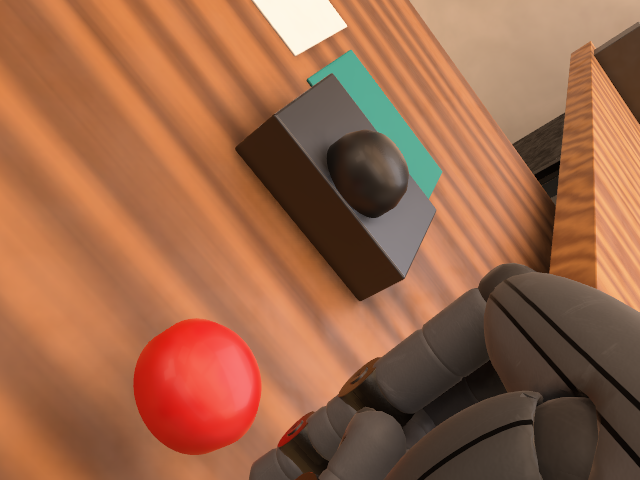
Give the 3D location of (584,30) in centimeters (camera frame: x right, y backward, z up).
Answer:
(123.3, -274.8, 97.7)

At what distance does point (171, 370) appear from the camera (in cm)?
19.9

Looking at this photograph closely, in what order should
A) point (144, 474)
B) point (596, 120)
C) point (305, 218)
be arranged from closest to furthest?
point (144, 474) < point (305, 218) < point (596, 120)

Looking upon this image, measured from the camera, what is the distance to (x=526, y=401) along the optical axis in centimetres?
7.9

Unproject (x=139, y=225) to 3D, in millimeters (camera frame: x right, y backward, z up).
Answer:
(-89, -291, 7)

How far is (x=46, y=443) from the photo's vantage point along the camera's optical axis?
8.48 inches

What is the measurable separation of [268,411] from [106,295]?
3.89 inches

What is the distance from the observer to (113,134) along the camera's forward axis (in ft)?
1.001

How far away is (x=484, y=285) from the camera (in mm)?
121

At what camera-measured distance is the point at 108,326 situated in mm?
254

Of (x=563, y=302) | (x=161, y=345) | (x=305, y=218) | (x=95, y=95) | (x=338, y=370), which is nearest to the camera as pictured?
(x=563, y=302)

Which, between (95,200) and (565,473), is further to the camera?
(95,200)

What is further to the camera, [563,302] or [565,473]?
[563,302]

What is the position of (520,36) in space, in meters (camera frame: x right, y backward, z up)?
(0.973, -2.860, 0.987)

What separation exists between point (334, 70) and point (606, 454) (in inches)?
18.93

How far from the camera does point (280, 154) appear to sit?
1.178 feet

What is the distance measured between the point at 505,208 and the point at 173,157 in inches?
18.06

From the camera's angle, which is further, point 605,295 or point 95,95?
point 95,95

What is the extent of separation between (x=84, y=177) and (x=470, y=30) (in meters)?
2.963

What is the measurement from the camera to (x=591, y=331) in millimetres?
85

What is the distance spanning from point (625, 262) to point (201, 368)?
56.4cm

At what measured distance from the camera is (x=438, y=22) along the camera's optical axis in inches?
116.79

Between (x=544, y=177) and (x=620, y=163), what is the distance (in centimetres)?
145.6
